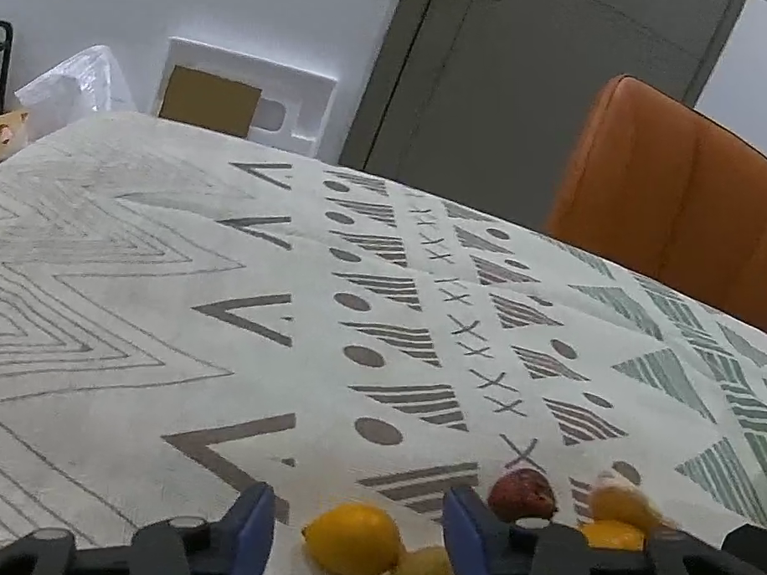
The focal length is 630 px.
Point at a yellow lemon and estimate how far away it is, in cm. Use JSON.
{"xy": [356, 539], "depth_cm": 17.5}
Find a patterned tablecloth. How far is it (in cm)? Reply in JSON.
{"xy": [50, 324], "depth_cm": 21.6}
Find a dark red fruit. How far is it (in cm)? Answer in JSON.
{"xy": [523, 493], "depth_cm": 21.2}
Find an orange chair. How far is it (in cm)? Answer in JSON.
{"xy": [678, 207], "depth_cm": 75.0}
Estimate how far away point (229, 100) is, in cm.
148.9
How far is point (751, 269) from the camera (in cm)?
76.8
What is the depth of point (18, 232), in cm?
25.5
